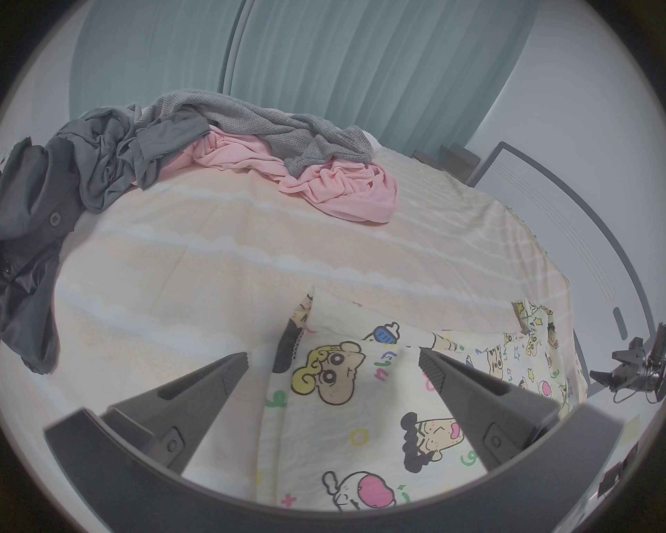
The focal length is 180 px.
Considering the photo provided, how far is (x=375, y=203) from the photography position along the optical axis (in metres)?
0.212

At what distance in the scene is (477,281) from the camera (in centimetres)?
25.2

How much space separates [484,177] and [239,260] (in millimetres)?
1543

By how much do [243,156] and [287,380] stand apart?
0.858 ft

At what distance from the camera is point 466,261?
0.912 feet

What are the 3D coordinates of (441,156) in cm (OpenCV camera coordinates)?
(90.1, -91.2, 120.9)

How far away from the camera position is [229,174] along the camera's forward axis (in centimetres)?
20.6

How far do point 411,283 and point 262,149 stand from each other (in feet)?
0.855

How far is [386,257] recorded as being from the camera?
0.201 m

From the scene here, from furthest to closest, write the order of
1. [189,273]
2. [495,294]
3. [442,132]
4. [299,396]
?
[442,132] → [495,294] → [189,273] → [299,396]

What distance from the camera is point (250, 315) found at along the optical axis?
0.110 metres

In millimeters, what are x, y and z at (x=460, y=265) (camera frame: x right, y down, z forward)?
(212, -2, 260)

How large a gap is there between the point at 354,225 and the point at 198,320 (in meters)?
0.188

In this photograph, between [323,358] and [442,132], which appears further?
[442,132]

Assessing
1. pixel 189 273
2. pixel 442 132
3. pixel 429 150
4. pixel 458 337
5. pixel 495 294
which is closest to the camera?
pixel 189 273

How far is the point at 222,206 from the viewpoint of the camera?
0.164 metres

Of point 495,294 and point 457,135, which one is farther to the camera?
point 457,135

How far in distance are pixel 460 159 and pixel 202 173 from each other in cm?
155.9

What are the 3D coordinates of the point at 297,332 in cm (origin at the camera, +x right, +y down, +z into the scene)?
(-2.2, 4.1, 10.8)

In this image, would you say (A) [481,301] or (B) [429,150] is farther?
(B) [429,150]

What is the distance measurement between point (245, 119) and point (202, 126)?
2.28 inches

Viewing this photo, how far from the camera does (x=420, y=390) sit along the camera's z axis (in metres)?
0.109

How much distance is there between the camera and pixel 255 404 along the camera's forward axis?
7.9 cm
